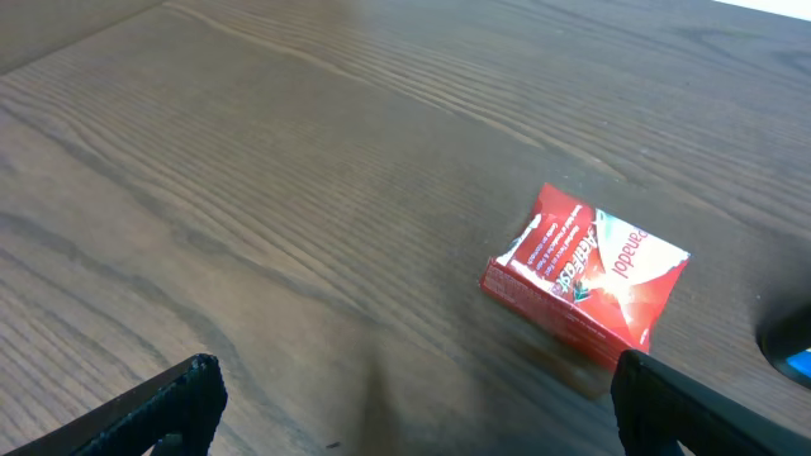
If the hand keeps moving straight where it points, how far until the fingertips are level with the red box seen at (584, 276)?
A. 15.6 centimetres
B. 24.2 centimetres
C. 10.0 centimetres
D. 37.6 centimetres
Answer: C.
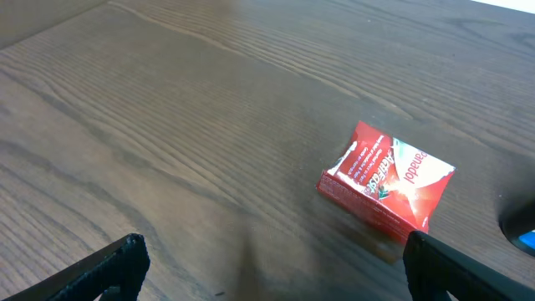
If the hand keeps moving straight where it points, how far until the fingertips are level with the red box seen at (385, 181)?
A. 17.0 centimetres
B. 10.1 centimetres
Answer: B.
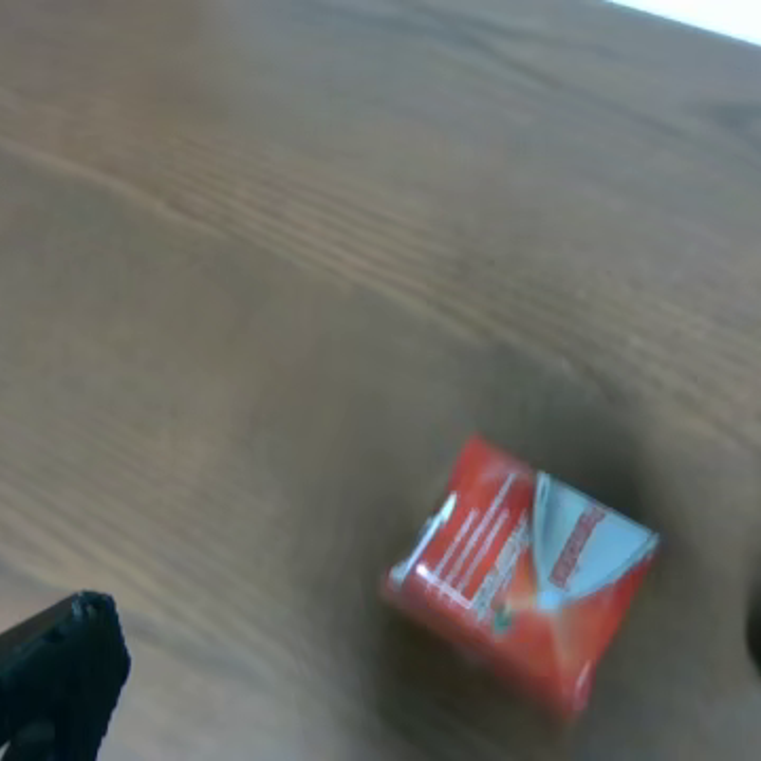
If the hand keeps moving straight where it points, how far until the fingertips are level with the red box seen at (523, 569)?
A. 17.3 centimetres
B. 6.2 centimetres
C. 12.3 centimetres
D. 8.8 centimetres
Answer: C.
